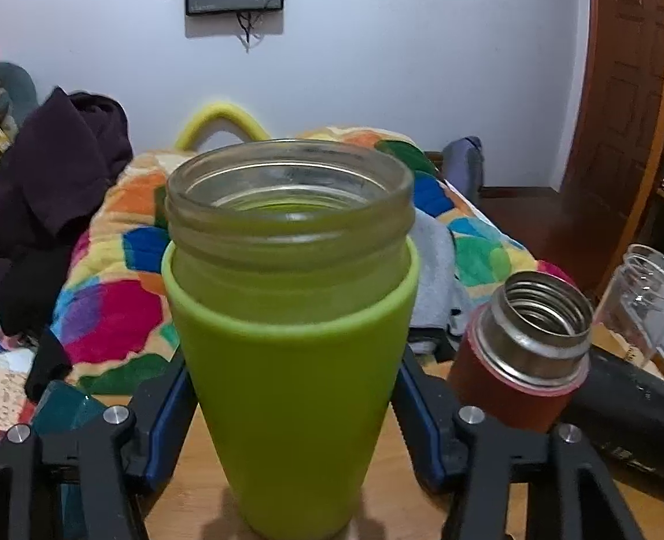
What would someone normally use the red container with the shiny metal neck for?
It looks like an insulated flask, which is normally used to keep drinks hot or cold.
From this vantage point, how far off is the spot at pixel x=143, y=15? Use cm. Digits only.
104.8
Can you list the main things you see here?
There is a green-sleeved container between black gripper fingers, a red flask, a clear glass jar, a black cylindrical object, a wooden table, a colourful blanket, dark clothing and a brown door.
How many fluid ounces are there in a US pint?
There are 16 US fluid ounces in a US pint.
I need to know if the wooden table at x=517, y=511 is closer than 7 cm to the camera. Yes or no?
No
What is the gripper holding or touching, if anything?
A green-sleeved cup or jar
